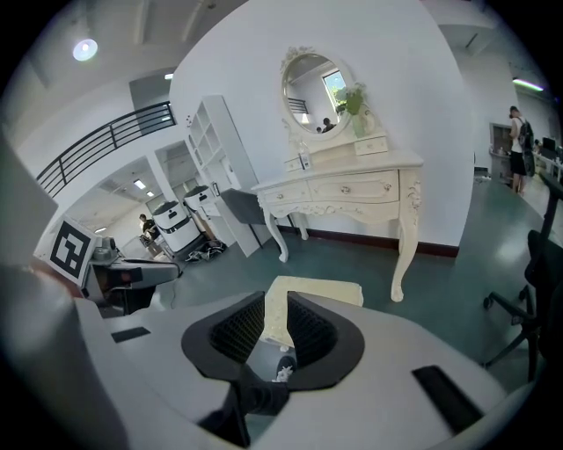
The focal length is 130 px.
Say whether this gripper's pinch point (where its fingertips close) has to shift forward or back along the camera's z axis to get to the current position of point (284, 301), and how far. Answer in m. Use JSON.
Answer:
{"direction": "forward", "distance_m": 0.348}

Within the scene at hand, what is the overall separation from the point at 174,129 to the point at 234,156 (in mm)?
2556

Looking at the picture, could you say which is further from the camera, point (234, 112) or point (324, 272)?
point (234, 112)

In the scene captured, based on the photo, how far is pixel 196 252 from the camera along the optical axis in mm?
1976

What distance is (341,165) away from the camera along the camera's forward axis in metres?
0.534

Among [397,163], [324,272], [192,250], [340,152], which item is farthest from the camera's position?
[192,250]

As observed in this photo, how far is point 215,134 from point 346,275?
1975mm

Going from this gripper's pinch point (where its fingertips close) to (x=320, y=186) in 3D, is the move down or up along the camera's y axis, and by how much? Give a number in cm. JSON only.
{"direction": "up", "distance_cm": 23.6}

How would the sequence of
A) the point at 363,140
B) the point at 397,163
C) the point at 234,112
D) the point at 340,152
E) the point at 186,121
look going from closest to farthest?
the point at 397,163 → the point at 363,140 → the point at 340,152 → the point at 234,112 → the point at 186,121

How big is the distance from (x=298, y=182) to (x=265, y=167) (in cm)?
82.8

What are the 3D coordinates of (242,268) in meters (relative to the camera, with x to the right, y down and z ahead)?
(-0.410, 0.501, 1.452)

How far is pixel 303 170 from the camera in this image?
27.27 inches

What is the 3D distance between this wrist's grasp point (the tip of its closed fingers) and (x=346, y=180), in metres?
0.536

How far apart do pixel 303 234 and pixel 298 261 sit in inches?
13.32

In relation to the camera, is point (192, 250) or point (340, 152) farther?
point (192, 250)

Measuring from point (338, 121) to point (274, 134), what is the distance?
56.8 cm

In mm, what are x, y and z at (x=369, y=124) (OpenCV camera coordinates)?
(521, -572, 562)

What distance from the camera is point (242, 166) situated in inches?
56.69

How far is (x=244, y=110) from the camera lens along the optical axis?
3.556ft

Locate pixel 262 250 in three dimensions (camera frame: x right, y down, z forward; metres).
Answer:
(-0.192, 0.322, 1.605)

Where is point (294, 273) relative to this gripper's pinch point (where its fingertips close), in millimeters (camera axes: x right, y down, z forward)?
(147, 379, 1017)

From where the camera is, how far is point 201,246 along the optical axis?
2099 millimetres

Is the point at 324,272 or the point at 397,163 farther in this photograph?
the point at 324,272

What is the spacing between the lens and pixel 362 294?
0.724 meters

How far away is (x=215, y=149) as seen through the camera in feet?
4.661

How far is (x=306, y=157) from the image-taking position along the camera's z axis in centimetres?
64.7

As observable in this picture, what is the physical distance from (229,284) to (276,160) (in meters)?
1.358
